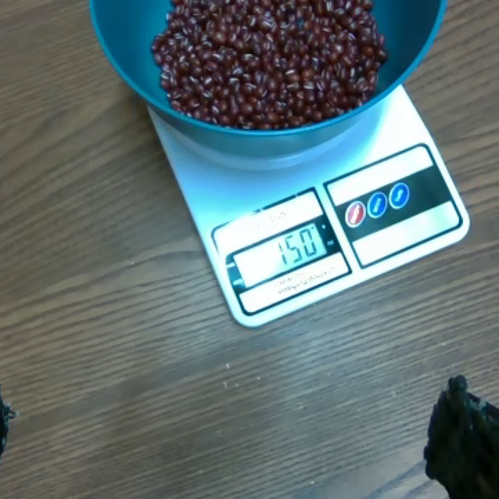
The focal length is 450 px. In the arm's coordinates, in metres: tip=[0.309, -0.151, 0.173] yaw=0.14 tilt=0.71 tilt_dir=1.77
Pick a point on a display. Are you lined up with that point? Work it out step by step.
Display: at (282, 250)
Going straight down, the gripper lands at: (238, 381)
Error right in the image ≈ 0.026 m
Error up in the image ≈ 0.076 m
Image right, in the arm's axes = (cos(yaw), sin(yaw)) = (cos(0.14), sin(0.14)) = (0.990, 0.140)
Image up, in the arm's axes = (-sin(yaw), cos(yaw)) = (-0.140, 0.990)
Move = error right · image right + error up · image up = 0.026 · (0.990, 0.140) + 0.076 · (-0.140, 0.990) = (0.015, 0.079) m
Target = tip + move = (0.309, -0.151) + (0.015, 0.079) = (0.324, -0.072) m
Distance to move = √(0.015² + 0.079²) = 0.080 m
Lined up (within 0.02 m)? 0.080 ≥ 0.02, so no
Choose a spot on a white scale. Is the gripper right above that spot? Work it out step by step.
White scale: at (390, 229)
Going straight down, the gripper lands at: (238, 381)
Error right in the image ≈ 0.090 m
Error up in the image ≈ 0.088 m
Image right, in the arm's axes = (cos(yaw), sin(yaw)) = (cos(0.14), sin(0.14)) = (0.990, 0.140)
Image up, in the arm's axes = (-sin(yaw), cos(yaw)) = (-0.140, 0.990)
Move = error right · image right + error up · image up = 0.090 · (0.990, 0.140) + 0.088 · (-0.140, 0.990) = (0.077, 0.100) m
Target = tip + move = (0.309, -0.151) + (0.077, 0.100) = (0.386, -0.051) m
Distance to move = √(0.077² + 0.100²) = 0.126 m
Lined up (within 0.02 m)? 0.126 ≥ 0.02, so no
